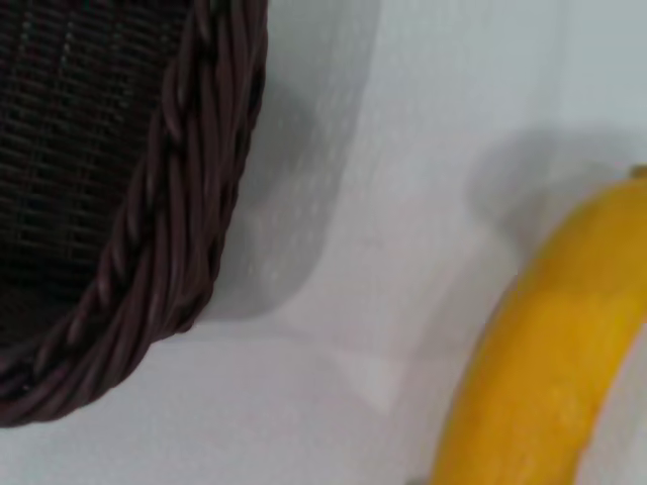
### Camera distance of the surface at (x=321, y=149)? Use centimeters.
24.8 centimeters

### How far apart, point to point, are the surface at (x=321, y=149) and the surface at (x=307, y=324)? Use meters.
0.071 meters

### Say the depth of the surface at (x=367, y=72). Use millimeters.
252 millimeters

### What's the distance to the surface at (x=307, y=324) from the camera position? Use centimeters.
23.5 centimeters

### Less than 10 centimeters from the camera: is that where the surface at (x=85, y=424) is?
Nope

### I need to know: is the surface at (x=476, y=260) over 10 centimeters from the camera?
Yep

